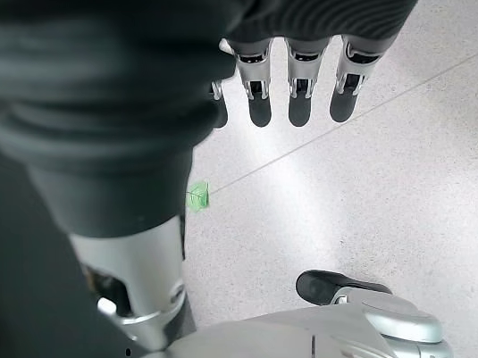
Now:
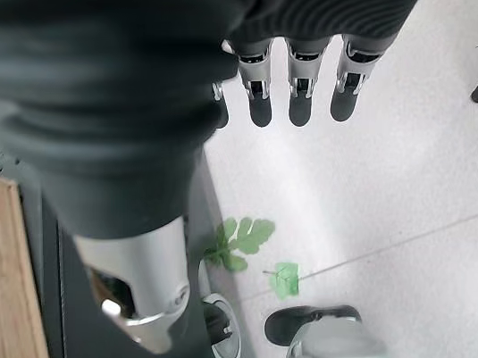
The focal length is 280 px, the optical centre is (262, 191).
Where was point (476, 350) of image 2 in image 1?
[344, 228]
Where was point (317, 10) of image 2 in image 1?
on the gripper
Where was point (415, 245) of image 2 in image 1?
[300, 153]
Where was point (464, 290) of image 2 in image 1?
[336, 183]
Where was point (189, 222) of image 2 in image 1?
hidden
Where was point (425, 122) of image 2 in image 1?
hidden
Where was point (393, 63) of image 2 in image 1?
out of view
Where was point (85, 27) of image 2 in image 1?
on the gripper
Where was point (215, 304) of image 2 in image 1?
hidden
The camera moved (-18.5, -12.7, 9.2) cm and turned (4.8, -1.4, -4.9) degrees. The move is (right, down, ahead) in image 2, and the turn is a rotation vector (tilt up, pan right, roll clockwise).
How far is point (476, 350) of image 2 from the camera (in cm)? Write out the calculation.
Match in image 1: (344, 228)
Lens distortion: small
Corrected for the turn = (344, 228) rotated by (-4.8, 1.4, 4.9) degrees = (348, 260)
Disparity in x = 348 - 476 = -128 px
Pixels from centre = 348 - 262 = 86 px
Depth = (focal length × move right - pixels from centre × move ahead) / disparity = (280 × (-18.5) - 86 × 9.2) / (-128) = (-5180 - 791.2) / (-128) = -5971.2 / (-128) = 46.6 cm
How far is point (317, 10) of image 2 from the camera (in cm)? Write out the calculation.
Match in image 1: it moves with the camera, so can't triangulate
Depth by eye ≈ 7.4 cm
